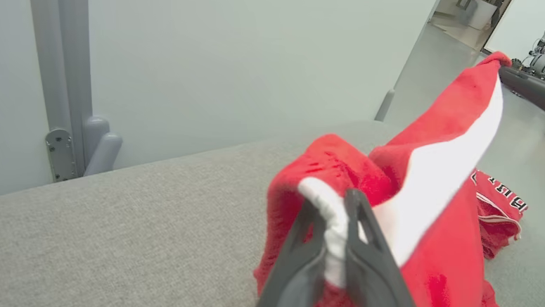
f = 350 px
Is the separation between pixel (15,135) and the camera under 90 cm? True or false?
true

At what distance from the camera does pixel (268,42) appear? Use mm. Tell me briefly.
Pixel (268,42) is at a depth of 782 mm.

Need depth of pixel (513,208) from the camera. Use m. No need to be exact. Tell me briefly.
From the lens, pixel (513,208) is about 0.47 m away.

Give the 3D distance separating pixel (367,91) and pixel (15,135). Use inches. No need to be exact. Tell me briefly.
Pixel (367,91) and pixel (15,135) sit about 36 in from each other.

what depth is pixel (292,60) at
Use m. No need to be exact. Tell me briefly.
The camera sees pixel (292,60) at a depth of 0.85 m.

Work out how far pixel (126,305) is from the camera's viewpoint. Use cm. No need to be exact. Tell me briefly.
Pixel (126,305) sits 26 cm from the camera.

